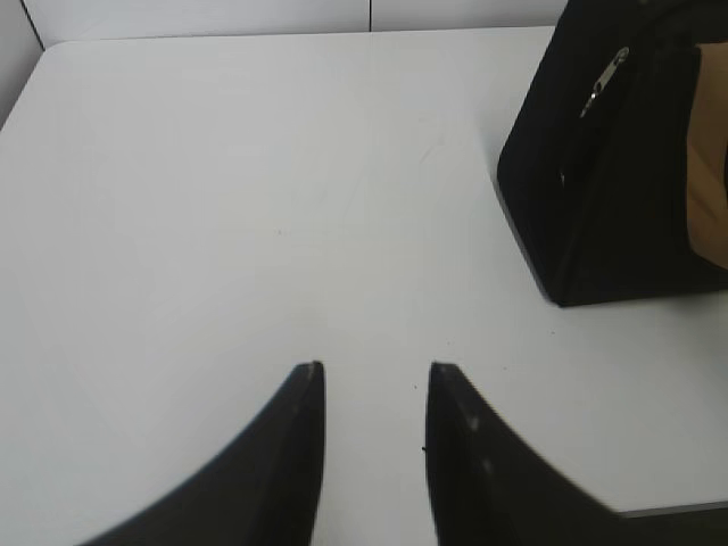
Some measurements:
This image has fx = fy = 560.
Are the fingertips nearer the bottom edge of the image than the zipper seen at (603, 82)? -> Yes.
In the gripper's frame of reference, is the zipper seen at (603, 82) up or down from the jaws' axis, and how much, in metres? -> Move 0.048 metres up.
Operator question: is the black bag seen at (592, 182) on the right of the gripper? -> yes
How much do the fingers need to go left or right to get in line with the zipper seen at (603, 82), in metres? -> About 0.139 metres right.
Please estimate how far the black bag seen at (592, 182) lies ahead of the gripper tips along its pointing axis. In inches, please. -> Close to 10.1 inches.
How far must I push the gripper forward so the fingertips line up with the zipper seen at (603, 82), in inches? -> The zipper seen at (603, 82): 9.9 inches.
